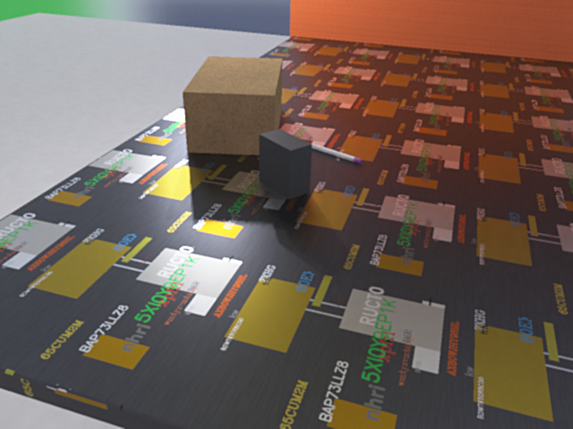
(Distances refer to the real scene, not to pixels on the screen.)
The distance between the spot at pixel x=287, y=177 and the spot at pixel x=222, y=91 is 22.0 centimeters.
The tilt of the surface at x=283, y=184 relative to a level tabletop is 90 degrees.
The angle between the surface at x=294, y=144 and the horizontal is 1 degree.
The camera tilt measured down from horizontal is 30 degrees.
